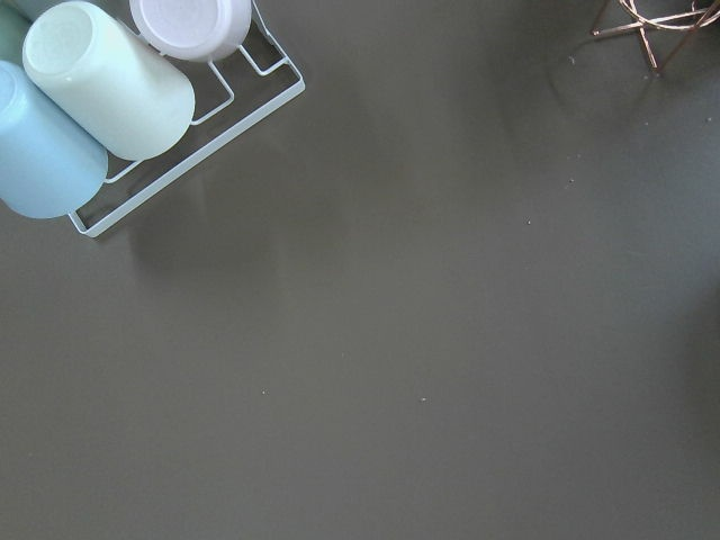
The distance from the camera to the point at (709, 216) comes out to 403 mm.
From where the picture was taken, the point at (305, 70) is about 455 mm away.
Looking through the camera, the point at (145, 405) is about 413 mm away.
In this image, the depth of the point at (539, 147) is roughly 424 mm.
The scene depth at the point at (424, 17) is 454 mm.
By my estimate, the point at (296, 154) is 441 mm from the camera.
Measured point to point, the point at (709, 216) and the point at (296, 154) are 331 mm apart.
